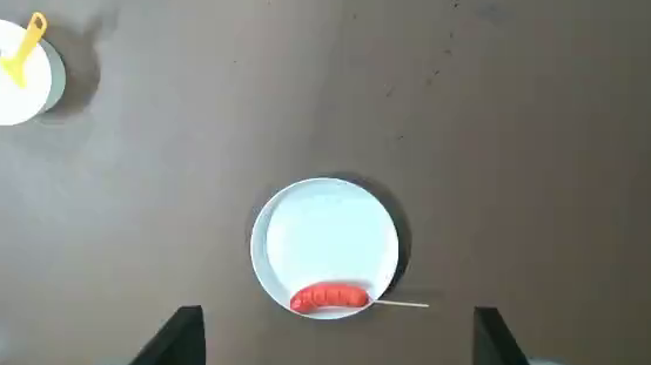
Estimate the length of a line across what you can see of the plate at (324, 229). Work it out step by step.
True size ≈ 18.3 cm
Edges: (250, 248), (397, 248)
Size in pixels = 397 − 250 = 147 px
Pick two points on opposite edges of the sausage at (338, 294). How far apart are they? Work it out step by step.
True size ≈ 9.4 cm
Edges: (291, 300), (365, 292)
Size in pixels = √((365 − 291)² + (300 − 292)²) = 74 px
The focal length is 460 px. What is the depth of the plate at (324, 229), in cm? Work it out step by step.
Distance = focal length × true size / size in pixels = 460 × 18.3 / 147 = 57.3 cm
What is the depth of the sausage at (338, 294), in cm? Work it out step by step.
Distance = focal length × true size / size in pixels = 460 × 9.4 / 74 = 58.4 cm
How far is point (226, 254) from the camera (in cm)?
58.5
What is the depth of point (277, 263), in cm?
58.3
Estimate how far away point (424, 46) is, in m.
0.548
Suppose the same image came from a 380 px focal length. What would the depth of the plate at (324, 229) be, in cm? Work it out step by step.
Distance = focal length × true size / size in pixels = 380 × 18.3 / 147 = 47.3 cm
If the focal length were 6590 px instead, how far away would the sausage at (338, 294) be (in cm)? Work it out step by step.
Distance = focal length × true size / size in pixels = 6590 × 9.4 / 74 = 837.1 cm
